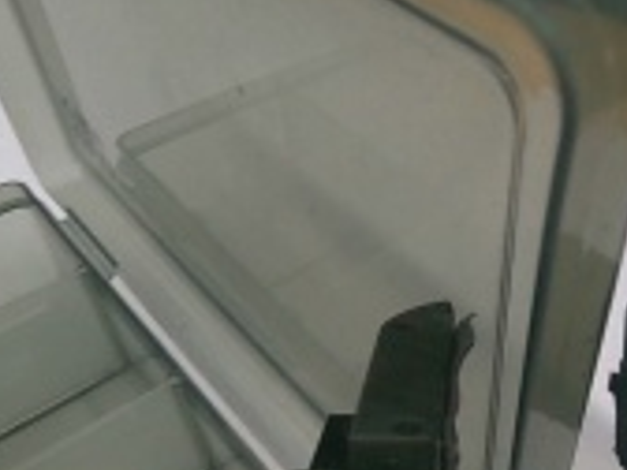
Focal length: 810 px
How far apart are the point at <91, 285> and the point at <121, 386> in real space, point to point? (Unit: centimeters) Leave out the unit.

3.9

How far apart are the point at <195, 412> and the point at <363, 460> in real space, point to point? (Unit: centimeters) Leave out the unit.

13.8

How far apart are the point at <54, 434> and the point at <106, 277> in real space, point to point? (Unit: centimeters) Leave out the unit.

5.1

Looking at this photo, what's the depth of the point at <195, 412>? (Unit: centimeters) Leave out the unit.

20.2

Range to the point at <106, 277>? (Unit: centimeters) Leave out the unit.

22.9

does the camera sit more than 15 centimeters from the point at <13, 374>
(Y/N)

Y.

